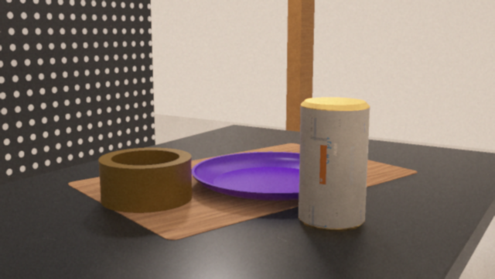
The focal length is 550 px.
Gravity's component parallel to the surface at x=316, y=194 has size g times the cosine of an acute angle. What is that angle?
Roughly 0 deg
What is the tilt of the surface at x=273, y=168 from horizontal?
Roughly 2 deg
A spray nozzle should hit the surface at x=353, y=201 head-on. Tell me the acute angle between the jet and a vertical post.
Roughly 90 deg
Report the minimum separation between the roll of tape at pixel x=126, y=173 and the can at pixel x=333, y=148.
Roughly 13cm
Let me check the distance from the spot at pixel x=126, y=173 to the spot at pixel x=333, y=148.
Roughly 22cm
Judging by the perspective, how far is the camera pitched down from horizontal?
Roughly 11 deg
